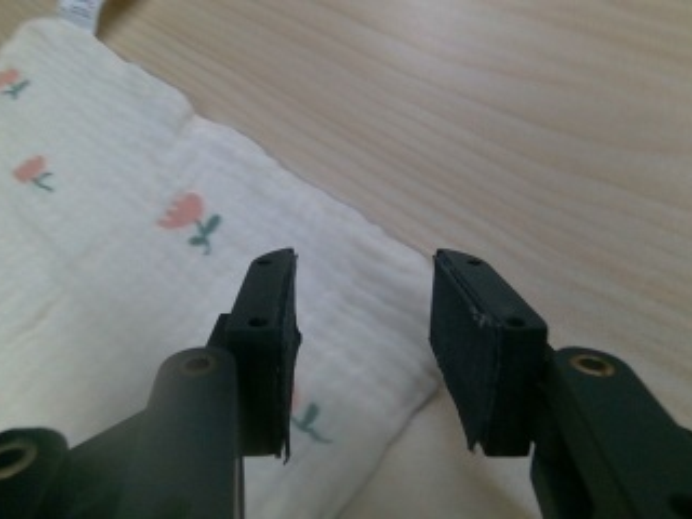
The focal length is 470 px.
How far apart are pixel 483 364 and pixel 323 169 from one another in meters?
0.117

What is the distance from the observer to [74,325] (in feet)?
0.528

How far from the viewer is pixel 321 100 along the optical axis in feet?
0.647

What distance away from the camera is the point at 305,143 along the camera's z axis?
186mm

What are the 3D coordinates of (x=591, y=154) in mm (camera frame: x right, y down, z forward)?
(84, -36, 164)

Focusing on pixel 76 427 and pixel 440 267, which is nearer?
pixel 440 267

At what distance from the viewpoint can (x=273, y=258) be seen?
3.84 inches

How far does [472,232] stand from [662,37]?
0.114 metres

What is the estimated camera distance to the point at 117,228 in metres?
0.180

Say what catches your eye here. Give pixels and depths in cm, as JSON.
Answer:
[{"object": "cloth", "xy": [29, 282], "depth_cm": 17.4}]

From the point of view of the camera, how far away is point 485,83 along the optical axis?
0.188 m

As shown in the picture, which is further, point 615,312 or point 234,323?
point 615,312

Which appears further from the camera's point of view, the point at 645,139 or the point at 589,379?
the point at 645,139

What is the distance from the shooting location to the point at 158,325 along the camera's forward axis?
15.6 cm

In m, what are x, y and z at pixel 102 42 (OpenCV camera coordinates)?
(-0.131, -0.117, 0.245)

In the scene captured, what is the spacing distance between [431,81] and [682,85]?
8.8cm

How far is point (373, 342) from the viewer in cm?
14.3
